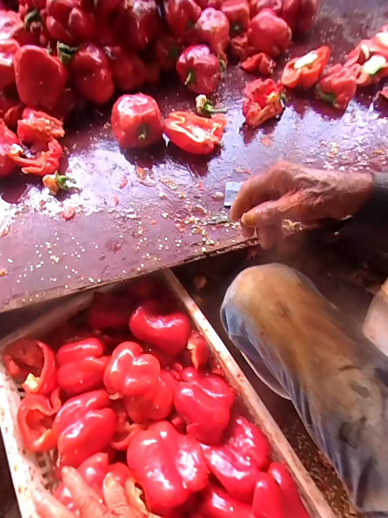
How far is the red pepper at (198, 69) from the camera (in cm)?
69.4
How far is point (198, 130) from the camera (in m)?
0.592
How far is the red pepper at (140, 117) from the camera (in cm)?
61.5
